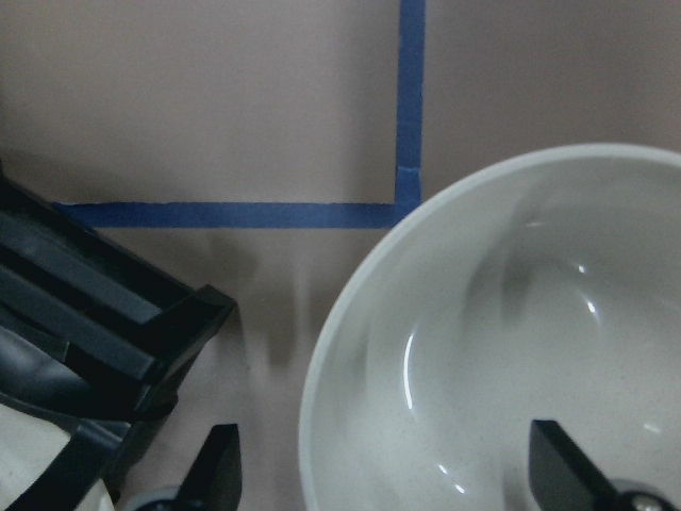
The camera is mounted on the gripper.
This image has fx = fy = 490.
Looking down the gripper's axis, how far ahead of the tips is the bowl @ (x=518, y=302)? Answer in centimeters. roughly 3.2 cm
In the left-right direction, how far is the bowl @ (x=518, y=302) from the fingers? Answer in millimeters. 54 mm right
